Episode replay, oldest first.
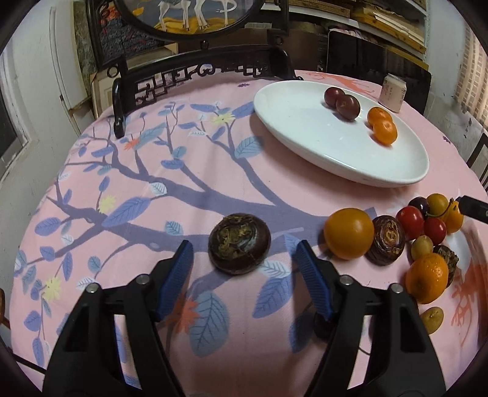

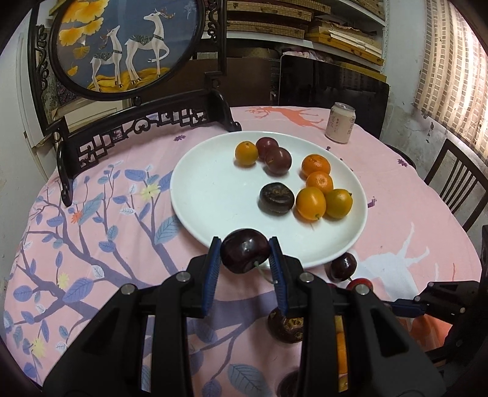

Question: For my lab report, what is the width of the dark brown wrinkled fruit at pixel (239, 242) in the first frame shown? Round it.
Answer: 4 centimeters

